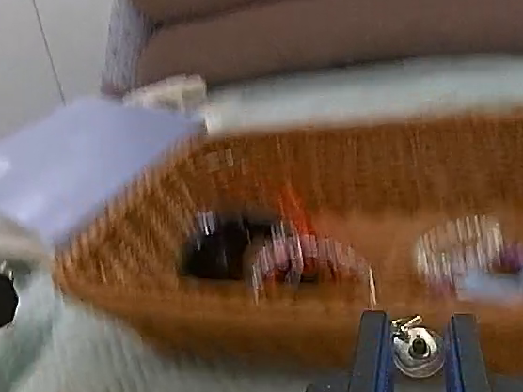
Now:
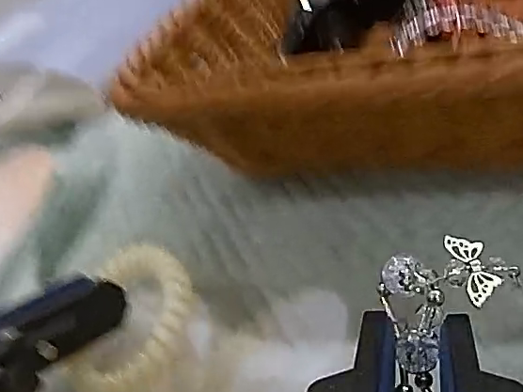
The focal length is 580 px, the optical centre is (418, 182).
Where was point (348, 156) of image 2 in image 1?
[219, 348]
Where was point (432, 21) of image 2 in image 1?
[287, 255]
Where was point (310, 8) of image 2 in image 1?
[206, 231]
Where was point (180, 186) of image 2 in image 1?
[105, 342]
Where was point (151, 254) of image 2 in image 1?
out of view
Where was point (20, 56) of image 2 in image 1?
out of view
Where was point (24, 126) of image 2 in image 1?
out of view
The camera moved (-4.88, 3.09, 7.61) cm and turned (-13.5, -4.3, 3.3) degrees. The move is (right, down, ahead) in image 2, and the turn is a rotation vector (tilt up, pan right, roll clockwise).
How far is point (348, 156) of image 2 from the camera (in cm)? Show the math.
Same point in image 1: (219, 348)
Lens distortion: too large to triangulate
Depth by eye: about 20.8 cm
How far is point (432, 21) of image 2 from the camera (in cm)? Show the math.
Same point in image 1: (287, 255)
Lens distortion: too large to triangulate
Depth by eye: about 20.1 cm
